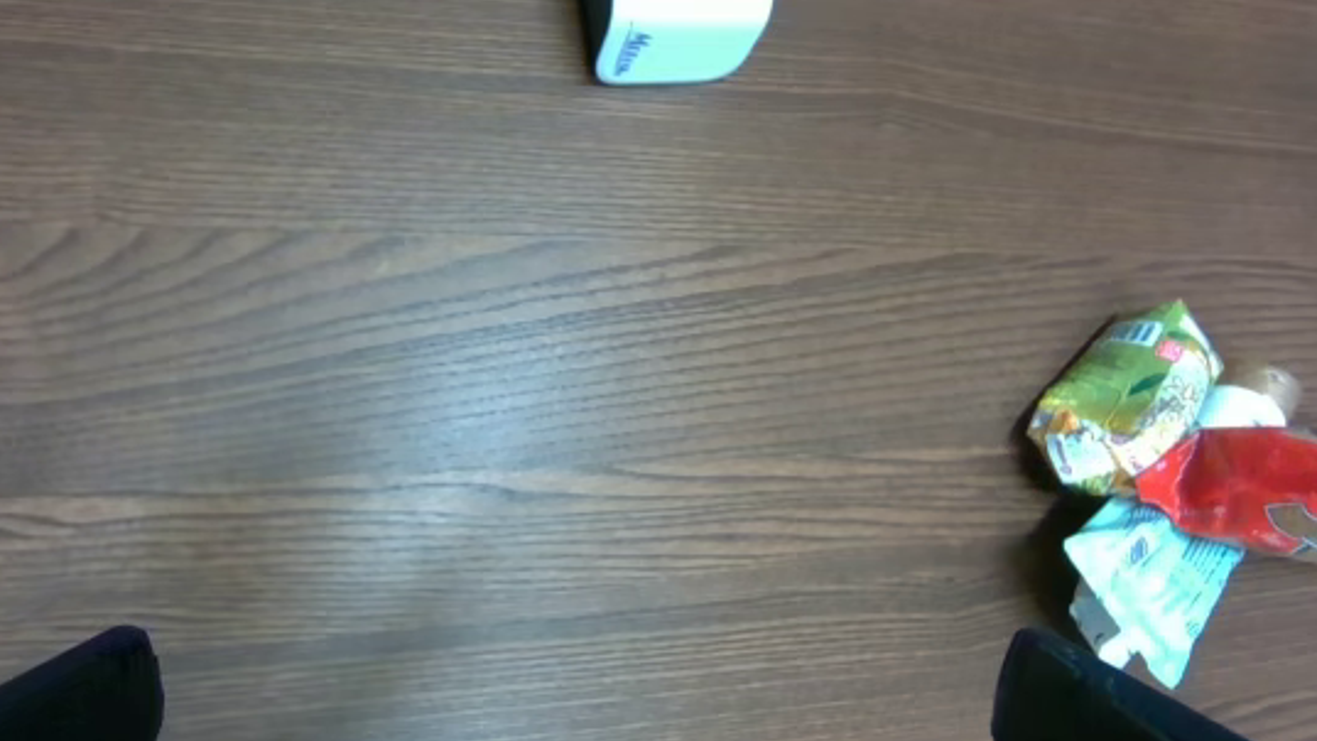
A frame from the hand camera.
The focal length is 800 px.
To fit around the packet near (x=1119, y=406), the fingers should spread 7.4cm.
The packet near (x=1119, y=406) sits 44.7cm from the camera.
